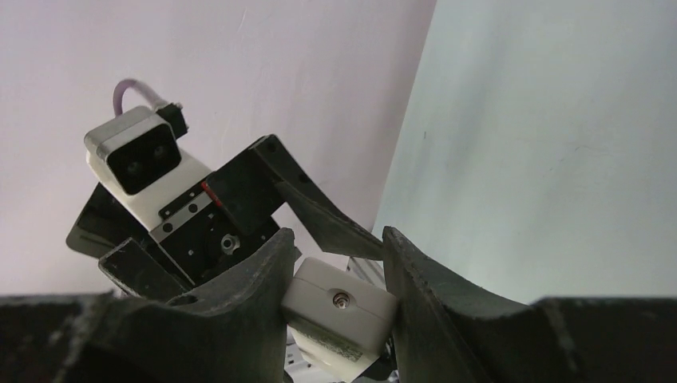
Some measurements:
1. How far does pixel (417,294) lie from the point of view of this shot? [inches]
3.2 in
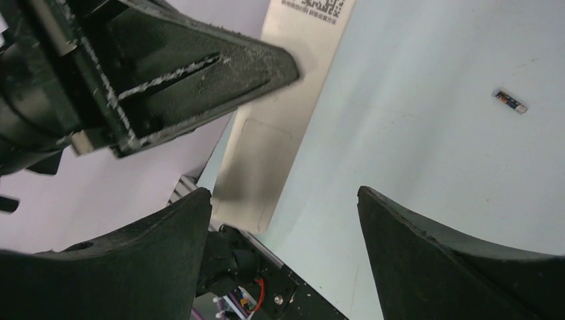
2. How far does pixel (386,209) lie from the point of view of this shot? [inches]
4.4 in
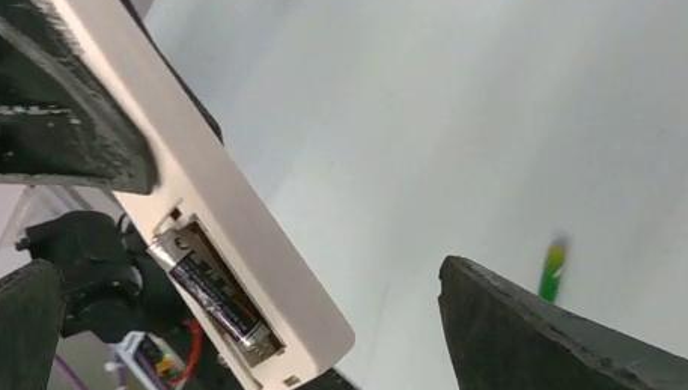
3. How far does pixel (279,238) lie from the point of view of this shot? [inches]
7.3 in
